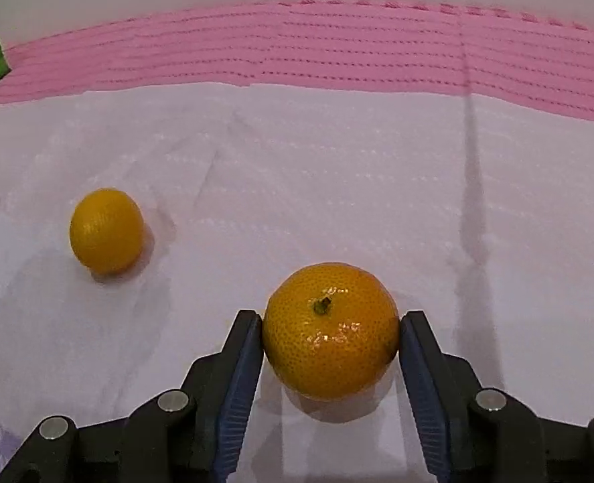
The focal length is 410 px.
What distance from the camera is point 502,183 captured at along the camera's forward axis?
181 millimetres

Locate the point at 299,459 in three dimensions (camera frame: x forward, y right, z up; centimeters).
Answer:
(12.5, -0.1, -7.3)

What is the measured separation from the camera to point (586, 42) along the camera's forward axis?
254mm

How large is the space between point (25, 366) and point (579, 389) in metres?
0.231

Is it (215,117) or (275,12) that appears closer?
(215,117)

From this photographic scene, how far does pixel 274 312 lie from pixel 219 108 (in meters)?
0.176

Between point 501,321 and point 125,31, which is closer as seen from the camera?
point 501,321

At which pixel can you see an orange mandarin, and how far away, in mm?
(332, 339), 101 mm

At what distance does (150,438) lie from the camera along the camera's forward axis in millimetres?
68

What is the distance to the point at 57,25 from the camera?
1.308ft

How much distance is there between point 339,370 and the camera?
0.101m

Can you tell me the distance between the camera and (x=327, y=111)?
23.2cm

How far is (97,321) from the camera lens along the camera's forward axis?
166 mm

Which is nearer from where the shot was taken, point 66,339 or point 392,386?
point 392,386

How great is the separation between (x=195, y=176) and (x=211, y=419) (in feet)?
0.516

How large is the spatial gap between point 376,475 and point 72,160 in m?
0.247

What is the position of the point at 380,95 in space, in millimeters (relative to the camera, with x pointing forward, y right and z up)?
(237, 51, 89)

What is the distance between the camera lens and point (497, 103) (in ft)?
0.719
